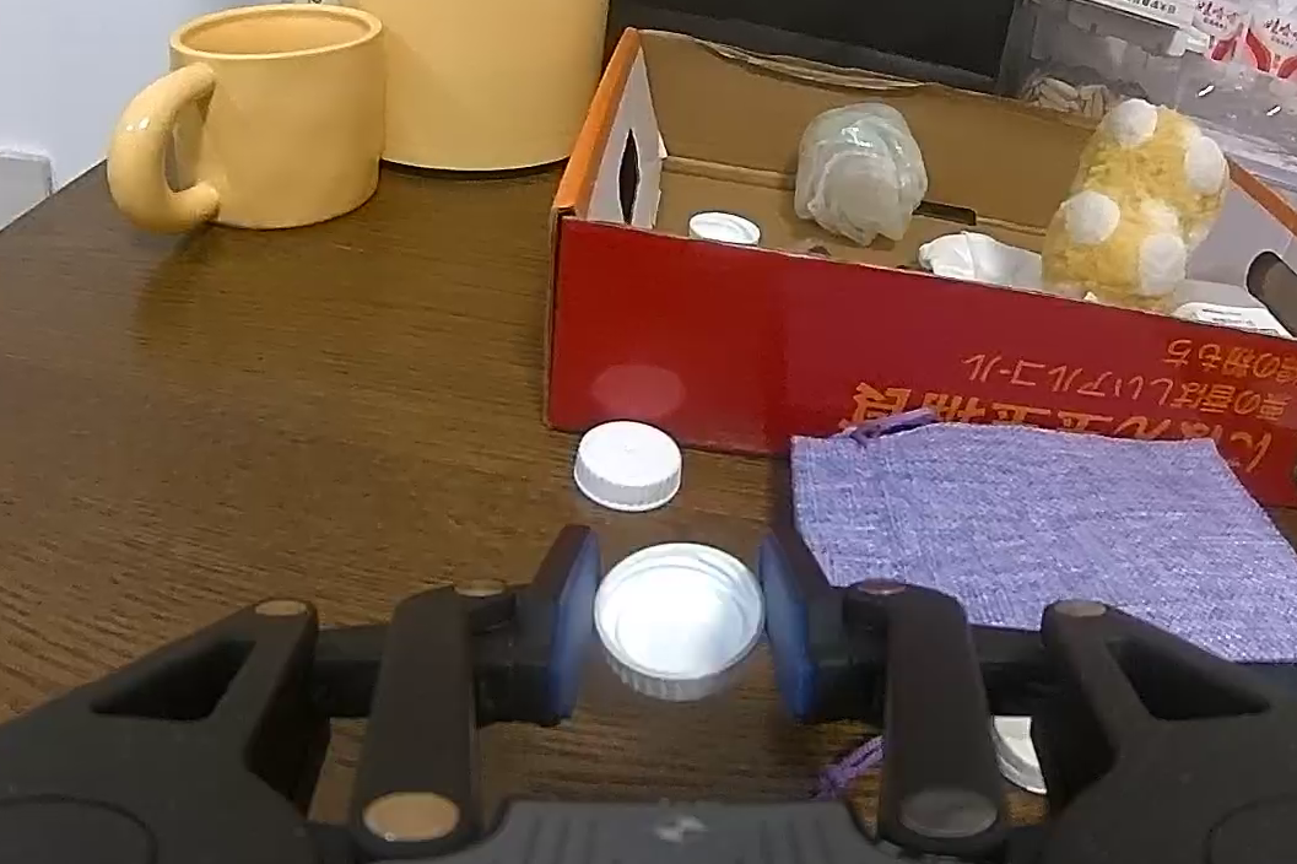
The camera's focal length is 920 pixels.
Q1. A card covers exactly one half of the image, left or right. Which half must it be if the yellow mug is hidden?
A1. left

Q2. Suppose a life-size photo of the white bottle cap at pixel 623,465 is scaled to the real-world size of the yellow mug. Does it get reduced?
A2. no

Q3. In a mirror-image copy of this photo, is the white bottle cap at pixel 623,465 to the right or left of the yellow mug?
A3. left

Q4. When grasped by the same hand, would the white bottle cap at pixel 623,465 stick out less far from the fingers than the yellow mug?
A4. yes

Q5. Of two statements, 'the purple cloth at pixel 1011,520 is left of the centre' and 'the purple cloth at pixel 1011,520 is right of the centre', which is false, the second or the first?
A5. the first

